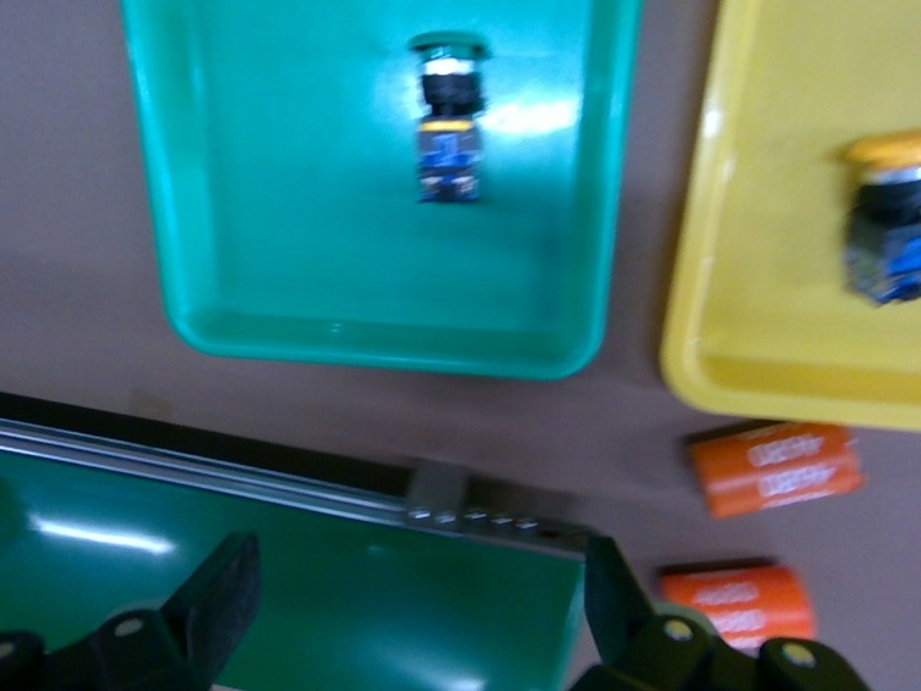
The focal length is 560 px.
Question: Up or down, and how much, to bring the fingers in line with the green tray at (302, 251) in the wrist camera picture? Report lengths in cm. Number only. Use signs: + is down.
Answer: -9.7

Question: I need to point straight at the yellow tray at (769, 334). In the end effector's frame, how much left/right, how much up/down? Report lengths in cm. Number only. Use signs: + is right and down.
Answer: [18.7, -4.9]

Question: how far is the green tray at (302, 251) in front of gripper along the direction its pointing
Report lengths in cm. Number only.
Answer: 17.9

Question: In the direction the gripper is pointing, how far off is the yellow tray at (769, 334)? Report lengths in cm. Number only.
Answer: 15.9

